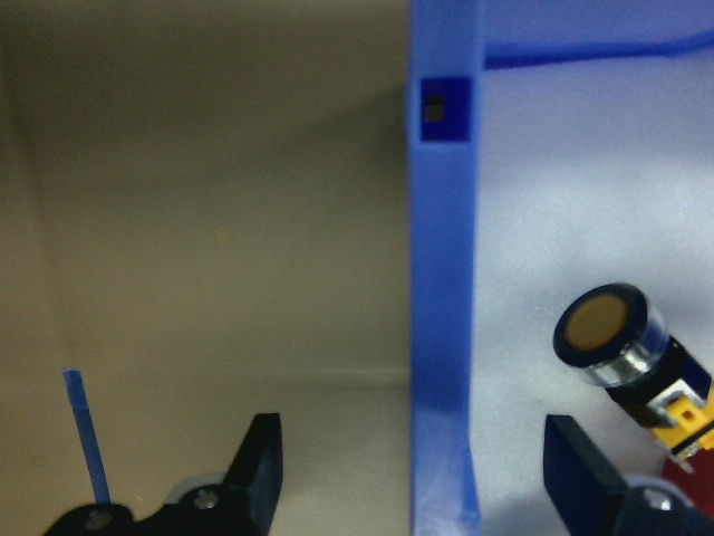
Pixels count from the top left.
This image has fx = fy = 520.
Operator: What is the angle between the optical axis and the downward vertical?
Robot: 18 deg
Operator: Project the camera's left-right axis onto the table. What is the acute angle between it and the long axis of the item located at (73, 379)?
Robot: 86 deg
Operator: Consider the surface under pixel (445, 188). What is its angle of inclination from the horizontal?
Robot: 4 deg
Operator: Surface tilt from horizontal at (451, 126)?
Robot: 26 deg
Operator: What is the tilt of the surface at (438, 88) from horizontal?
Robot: 26 deg
